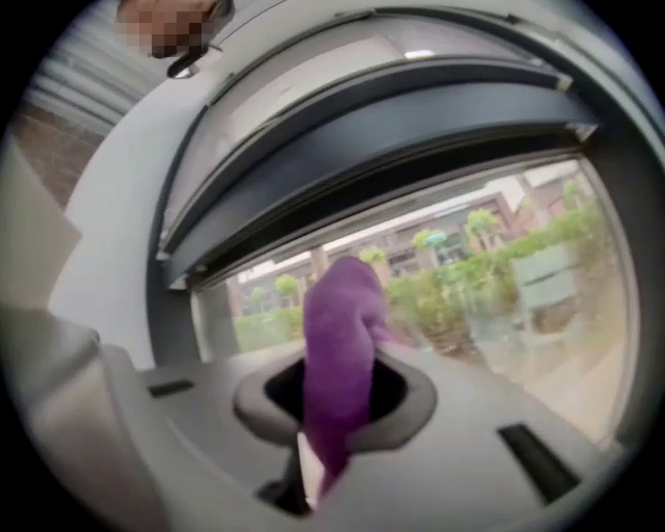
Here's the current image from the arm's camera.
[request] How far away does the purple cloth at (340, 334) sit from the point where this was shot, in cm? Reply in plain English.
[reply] Relative to the camera, the purple cloth at (340, 334) sits at a depth of 7.7 centimeters.
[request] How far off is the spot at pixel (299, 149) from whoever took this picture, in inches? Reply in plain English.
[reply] The z-distance from the camera to the spot at pixel (299, 149) is 4.6 inches.
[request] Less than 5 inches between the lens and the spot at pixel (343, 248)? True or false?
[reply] False
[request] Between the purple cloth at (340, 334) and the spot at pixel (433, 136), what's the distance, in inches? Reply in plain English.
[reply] The distance separating the purple cloth at (340, 334) and the spot at pixel (433, 136) is roughly 5.6 inches.
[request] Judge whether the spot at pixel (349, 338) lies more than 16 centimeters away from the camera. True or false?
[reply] False
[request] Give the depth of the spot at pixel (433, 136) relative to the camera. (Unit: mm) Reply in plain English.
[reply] The depth of the spot at pixel (433, 136) is 81 millimeters.
